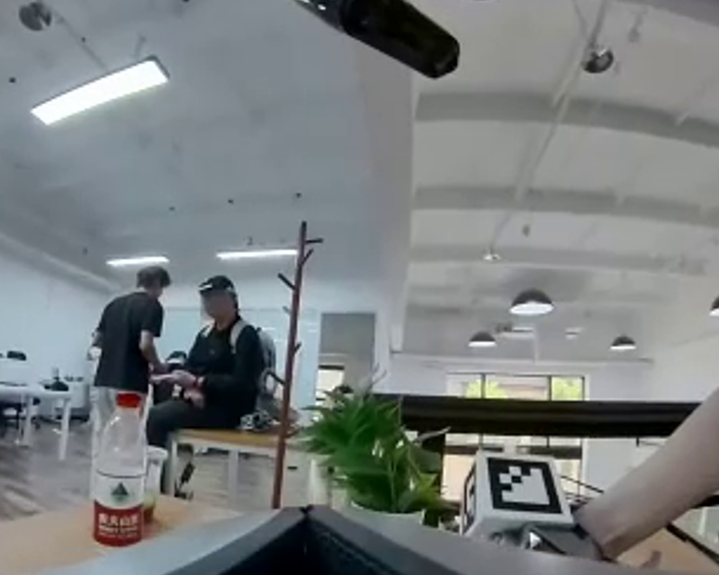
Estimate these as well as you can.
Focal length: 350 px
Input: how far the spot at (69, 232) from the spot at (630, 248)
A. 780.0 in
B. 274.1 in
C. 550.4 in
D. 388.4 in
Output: D.
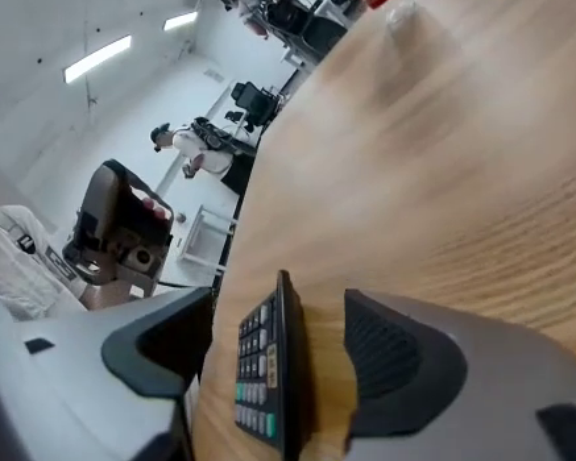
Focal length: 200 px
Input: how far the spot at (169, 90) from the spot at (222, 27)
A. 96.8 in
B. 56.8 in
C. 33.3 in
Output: A.
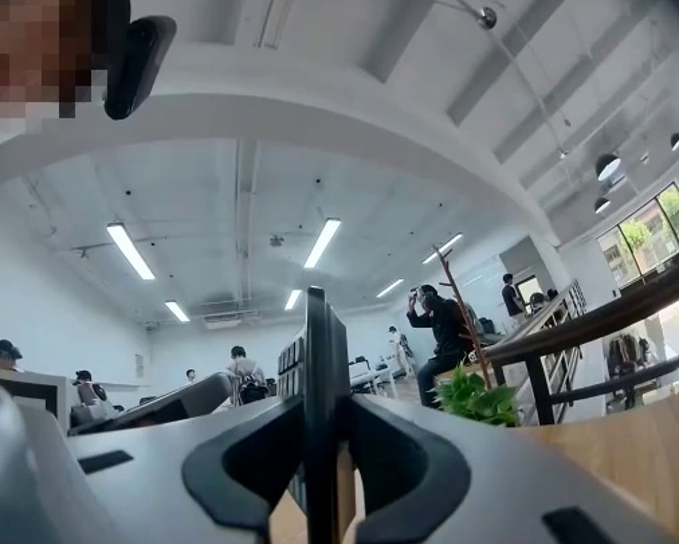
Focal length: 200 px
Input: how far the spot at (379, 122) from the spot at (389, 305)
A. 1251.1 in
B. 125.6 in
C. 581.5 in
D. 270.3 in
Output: D.
